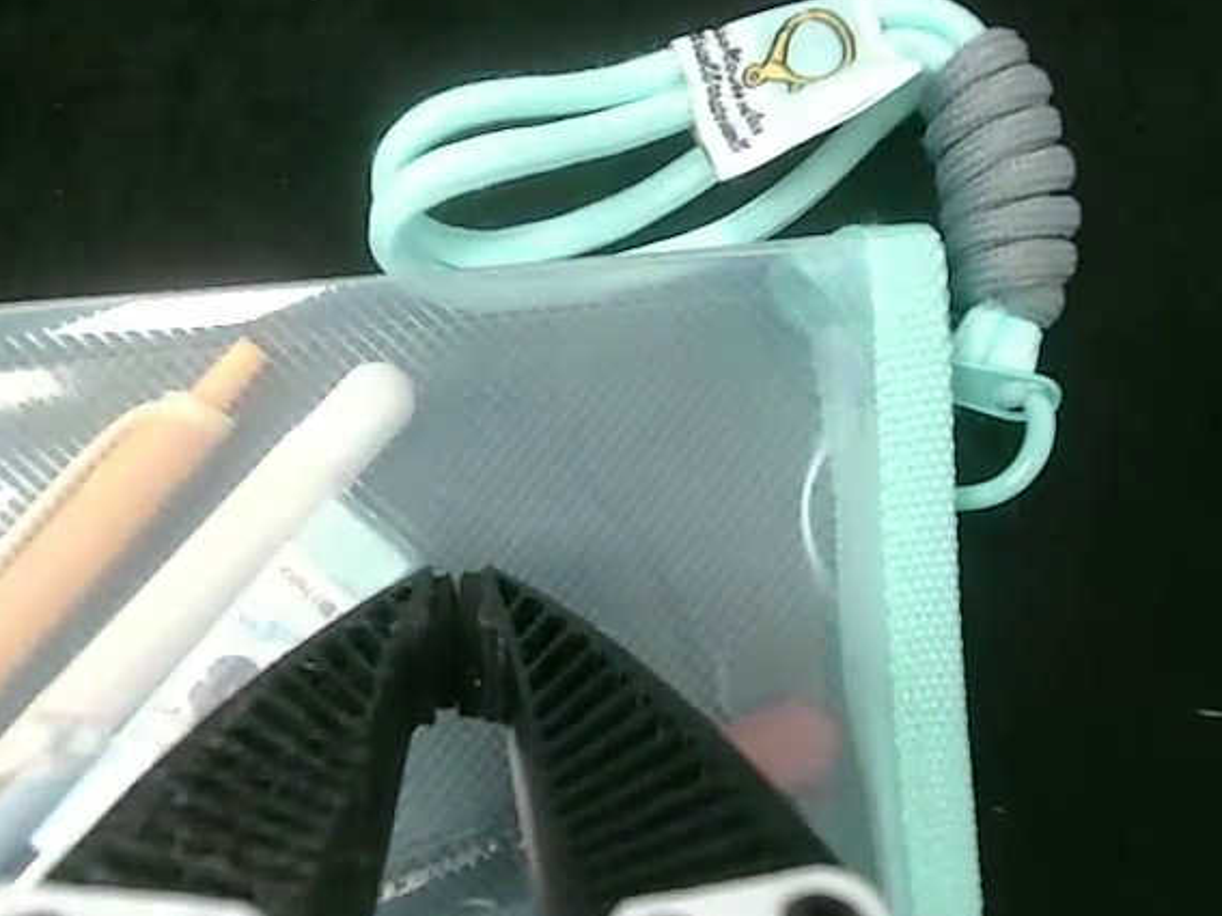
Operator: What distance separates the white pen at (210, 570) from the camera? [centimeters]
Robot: Estimated at 13.9 cm.
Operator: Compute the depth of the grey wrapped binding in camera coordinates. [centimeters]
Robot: 13.4 cm from the camera.
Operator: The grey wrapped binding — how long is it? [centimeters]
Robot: 4.0 cm, roughly.
